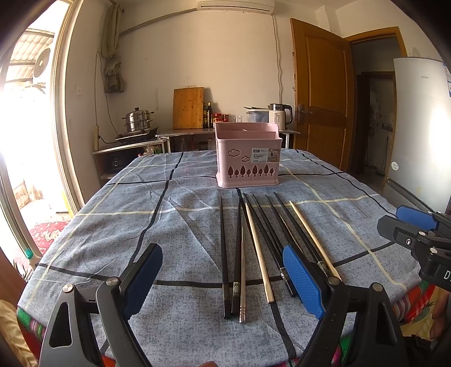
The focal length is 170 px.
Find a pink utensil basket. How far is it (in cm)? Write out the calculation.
Pixel: (248, 155)
Opposite edges: (216, 155), (280, 154)
Apparent span = √((280 − 216)² + (155 − 154)²) = 64 px
True span ≈ 14.5 cm
Depth = focal length × true span ÷ apparent span = 170 × 14.5 ÷ 64 = 38.5 cm
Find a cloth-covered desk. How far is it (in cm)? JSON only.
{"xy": [113, 225], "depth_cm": 26.2}
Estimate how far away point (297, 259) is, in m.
0.089
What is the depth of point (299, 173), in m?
0.460
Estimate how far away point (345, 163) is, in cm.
162.3
